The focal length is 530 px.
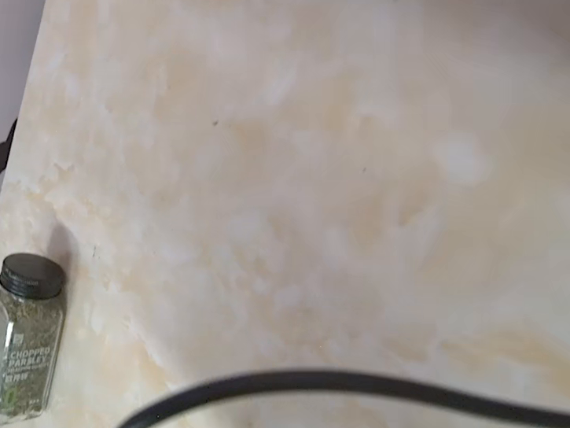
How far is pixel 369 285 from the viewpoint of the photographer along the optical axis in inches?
8.54

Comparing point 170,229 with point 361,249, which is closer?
point 361,249

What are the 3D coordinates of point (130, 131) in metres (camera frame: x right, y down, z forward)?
(-0.089, -0.046, 0.302)

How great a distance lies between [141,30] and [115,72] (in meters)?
0.03

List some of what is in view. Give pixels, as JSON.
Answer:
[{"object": "thin black cable", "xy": [425, 394]}]

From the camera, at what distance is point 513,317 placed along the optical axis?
0.628 ft

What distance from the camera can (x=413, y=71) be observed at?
212 millimetres

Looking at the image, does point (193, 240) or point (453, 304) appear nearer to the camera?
point (453, 304)

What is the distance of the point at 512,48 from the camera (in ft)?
0.64

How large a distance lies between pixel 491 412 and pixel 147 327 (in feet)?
0.54

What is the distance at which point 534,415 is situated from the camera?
0.615 ft

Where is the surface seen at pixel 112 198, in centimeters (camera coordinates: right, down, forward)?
(-10.4, -0.9, 31.0)

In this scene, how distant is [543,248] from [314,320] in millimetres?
79

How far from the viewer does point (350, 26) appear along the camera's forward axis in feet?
0.74

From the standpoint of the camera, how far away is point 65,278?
33.8 cm

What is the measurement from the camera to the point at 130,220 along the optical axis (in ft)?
0.98
